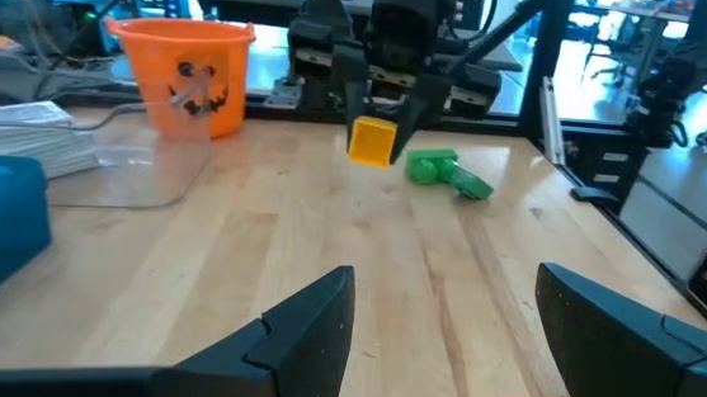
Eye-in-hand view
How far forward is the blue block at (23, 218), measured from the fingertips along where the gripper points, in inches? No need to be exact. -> approximately 7 inches
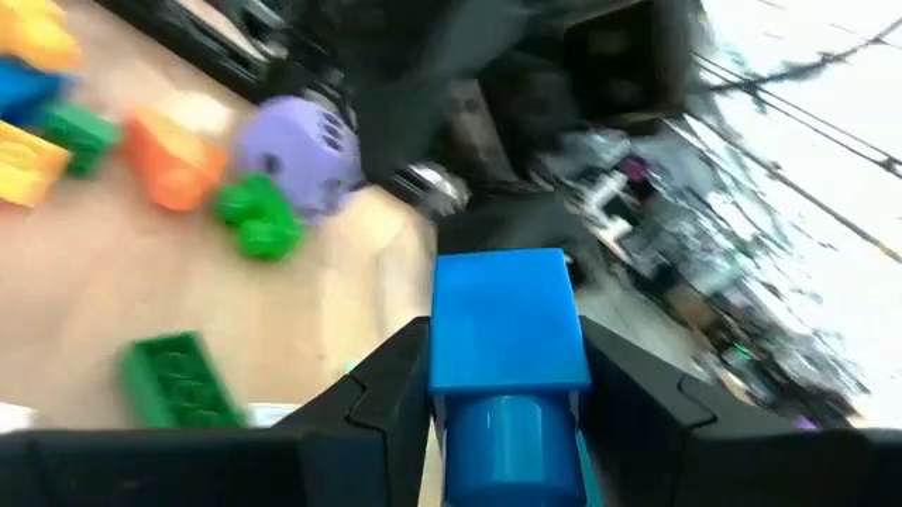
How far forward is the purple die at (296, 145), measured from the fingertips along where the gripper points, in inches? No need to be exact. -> approximately 10 inches
